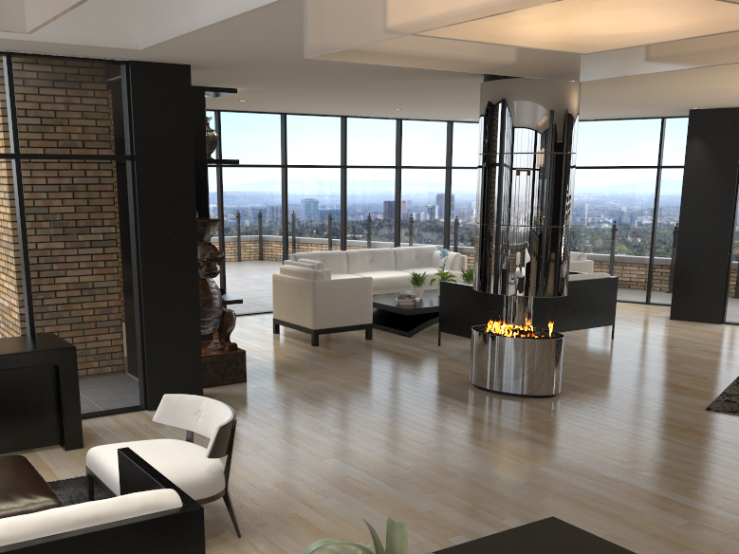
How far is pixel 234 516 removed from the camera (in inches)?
170

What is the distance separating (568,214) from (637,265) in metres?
6.35

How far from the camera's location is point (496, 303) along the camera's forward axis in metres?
8.95

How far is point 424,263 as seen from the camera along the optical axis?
13.0 m

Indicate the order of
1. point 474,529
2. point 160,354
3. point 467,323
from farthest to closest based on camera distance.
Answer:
point 467,323, point 160,354, point 474,529

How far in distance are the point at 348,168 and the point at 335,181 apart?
0.30 meters

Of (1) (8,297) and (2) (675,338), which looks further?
(2) (675,338)

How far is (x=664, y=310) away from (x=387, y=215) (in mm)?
4303

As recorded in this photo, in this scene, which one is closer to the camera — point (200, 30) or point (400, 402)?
point (200, 30)

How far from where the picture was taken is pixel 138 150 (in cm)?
656

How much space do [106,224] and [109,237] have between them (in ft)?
0.34

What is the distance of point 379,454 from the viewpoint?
5.74m

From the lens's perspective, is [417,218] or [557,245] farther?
[417,218]

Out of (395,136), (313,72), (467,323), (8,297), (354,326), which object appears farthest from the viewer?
(395,136)

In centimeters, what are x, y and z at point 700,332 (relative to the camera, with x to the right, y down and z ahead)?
(413, 70, 1060)

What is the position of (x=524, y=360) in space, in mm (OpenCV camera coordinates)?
(1341, 730, 7280)

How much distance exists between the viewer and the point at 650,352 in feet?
30.7

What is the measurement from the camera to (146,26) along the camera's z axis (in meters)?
5.82

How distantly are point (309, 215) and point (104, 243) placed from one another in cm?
579

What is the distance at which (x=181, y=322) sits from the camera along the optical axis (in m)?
6.88

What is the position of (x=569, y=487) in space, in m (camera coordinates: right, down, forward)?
(1.25, 1.31, 5.16)

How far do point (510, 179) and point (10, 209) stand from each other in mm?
3958

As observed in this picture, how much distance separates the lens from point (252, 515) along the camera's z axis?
464 cm
